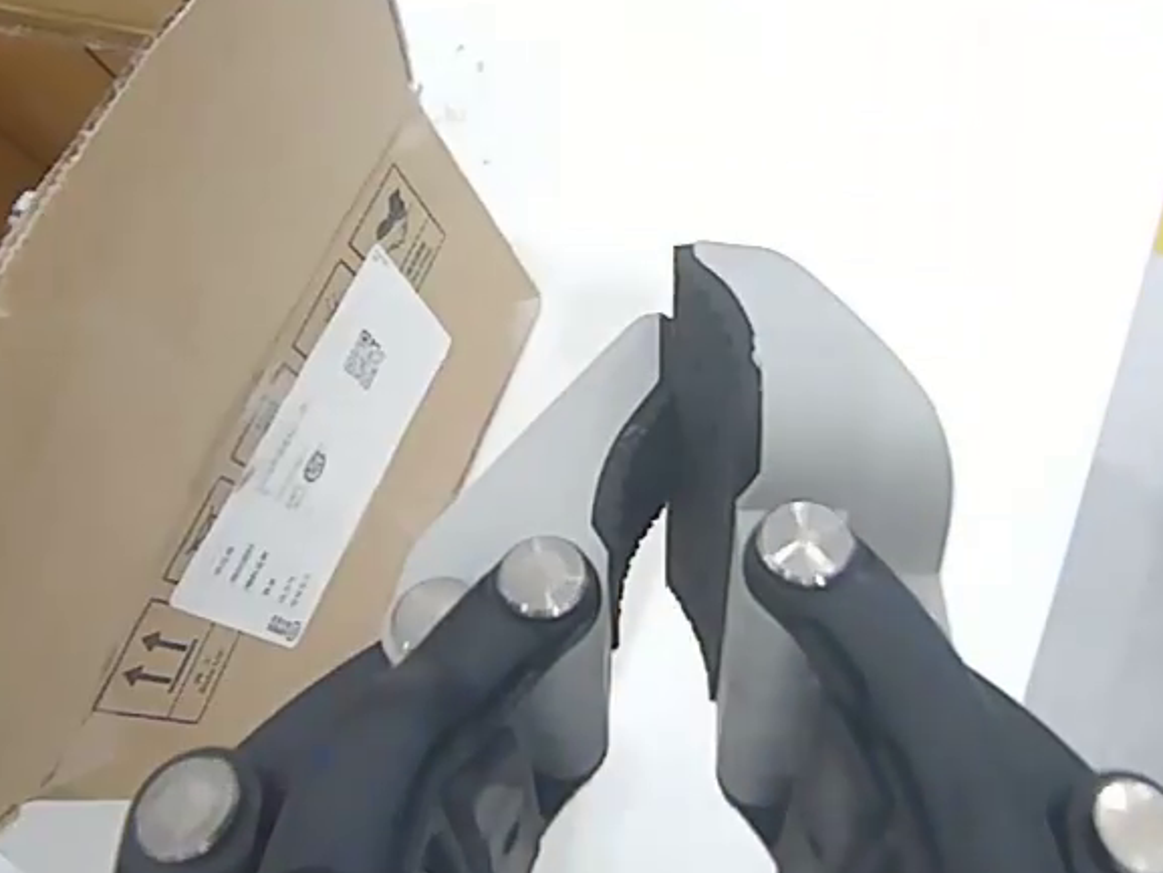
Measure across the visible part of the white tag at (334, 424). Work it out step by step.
Physical size: about 12.3 cm
Edge pixels: (232, 625), (407, 282)
Size in the image = sqrt((407 - 232)^2 + (625 - 282)^2) = 385 px
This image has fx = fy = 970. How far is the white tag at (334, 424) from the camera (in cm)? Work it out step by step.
Distance = focal length * physical size / size in the image = 970 * 12.3 / 385 = 31.0 cm
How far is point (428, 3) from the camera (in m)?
0.564
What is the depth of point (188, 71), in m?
0.205
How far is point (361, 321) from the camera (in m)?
0.317
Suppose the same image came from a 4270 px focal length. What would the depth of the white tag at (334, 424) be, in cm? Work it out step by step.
Distance = focal length * physical size / size in the image = 4270 * 12.3 / 385 = 136.4 cm
